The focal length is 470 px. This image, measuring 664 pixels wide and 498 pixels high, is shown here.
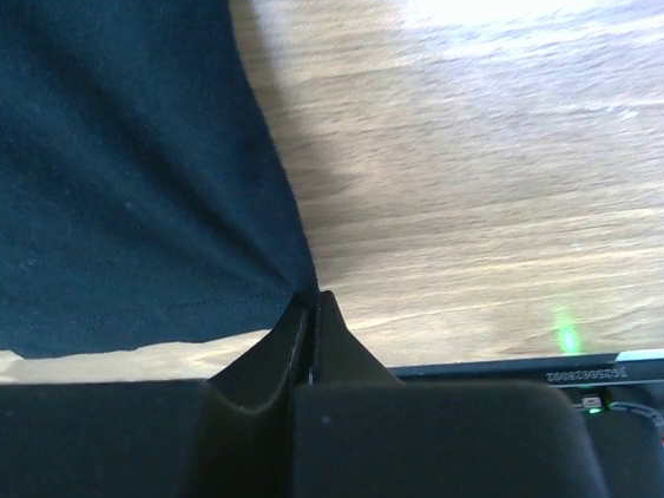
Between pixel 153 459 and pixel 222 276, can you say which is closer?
pixel 153 459

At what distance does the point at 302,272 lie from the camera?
0.154 meters

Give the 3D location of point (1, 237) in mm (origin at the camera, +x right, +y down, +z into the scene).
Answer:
(-106, -4, 148)

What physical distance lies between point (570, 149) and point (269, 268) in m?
0.097

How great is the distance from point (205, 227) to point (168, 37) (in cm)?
5.7

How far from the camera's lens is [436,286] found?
0.171 metres

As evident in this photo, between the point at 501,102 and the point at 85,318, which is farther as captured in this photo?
the point at 85,318

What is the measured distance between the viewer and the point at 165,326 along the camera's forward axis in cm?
18.8

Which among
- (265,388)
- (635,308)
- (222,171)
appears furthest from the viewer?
(635,308)

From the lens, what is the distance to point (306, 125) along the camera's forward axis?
0.119 m

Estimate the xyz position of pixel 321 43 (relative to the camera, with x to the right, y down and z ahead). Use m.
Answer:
(-0.002, -0.046, 0.103)

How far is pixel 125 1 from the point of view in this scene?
9.5 cm

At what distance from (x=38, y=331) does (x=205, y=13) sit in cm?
15.9

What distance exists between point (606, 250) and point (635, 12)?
83 millimetres

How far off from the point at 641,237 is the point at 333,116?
11.1 centimetres

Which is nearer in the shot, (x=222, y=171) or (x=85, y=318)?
(x=222, y=171)

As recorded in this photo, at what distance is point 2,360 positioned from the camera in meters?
0.216

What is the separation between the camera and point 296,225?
143mm

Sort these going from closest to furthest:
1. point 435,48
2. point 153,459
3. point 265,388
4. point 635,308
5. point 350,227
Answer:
point 153,459, point 265,388, point 435,48, point 350,227, point 635,308

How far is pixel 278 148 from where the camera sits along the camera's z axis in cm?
12.4

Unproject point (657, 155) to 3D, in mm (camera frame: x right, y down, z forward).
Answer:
(89, -26, 126)

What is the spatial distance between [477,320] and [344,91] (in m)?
0.116

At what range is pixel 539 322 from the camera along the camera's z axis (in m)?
0.190
